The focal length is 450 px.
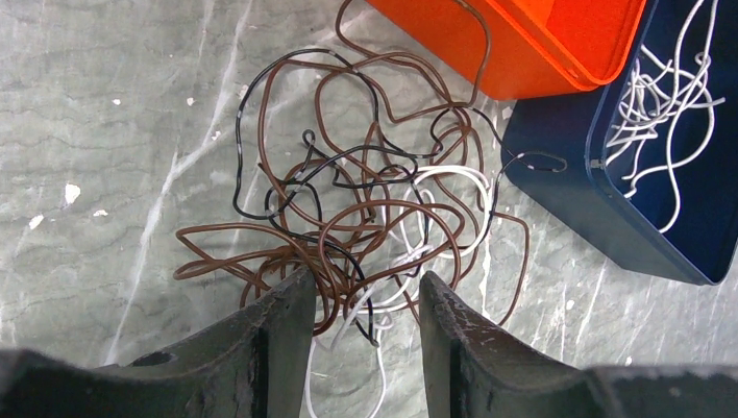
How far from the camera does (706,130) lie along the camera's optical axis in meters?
0.339

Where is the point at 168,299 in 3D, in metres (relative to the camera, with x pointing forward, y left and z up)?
(0.167, 0.074, -0.033)

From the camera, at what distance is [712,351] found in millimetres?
442

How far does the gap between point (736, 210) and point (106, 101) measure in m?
0.374

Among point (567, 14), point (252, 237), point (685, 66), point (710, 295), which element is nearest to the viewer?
point (252, 237)

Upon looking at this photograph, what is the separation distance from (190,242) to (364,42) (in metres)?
0.111

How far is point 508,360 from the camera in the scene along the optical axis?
0.074 m

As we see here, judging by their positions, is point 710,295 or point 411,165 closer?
point 411,165

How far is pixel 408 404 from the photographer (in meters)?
0.233

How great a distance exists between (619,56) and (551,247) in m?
0.124

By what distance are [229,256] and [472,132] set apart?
0.137m

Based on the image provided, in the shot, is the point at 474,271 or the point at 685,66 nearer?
the point at 474,271

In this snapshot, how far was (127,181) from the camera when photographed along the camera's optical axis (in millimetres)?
156

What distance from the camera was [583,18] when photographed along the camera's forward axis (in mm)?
230

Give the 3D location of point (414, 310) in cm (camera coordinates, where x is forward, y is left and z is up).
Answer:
(22.6, -2.3, -5.1)

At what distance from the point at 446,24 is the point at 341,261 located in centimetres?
11.1

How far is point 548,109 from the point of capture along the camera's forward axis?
8.97 inches

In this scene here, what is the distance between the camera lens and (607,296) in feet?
1.059

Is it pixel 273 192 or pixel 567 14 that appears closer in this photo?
pixel 273 192

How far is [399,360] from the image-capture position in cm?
22.7

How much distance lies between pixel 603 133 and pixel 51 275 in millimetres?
224

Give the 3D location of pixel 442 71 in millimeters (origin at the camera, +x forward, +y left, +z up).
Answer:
(222, -36, 67)

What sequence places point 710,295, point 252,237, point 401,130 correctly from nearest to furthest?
point 252,237 < point 401,130 < point 710,295
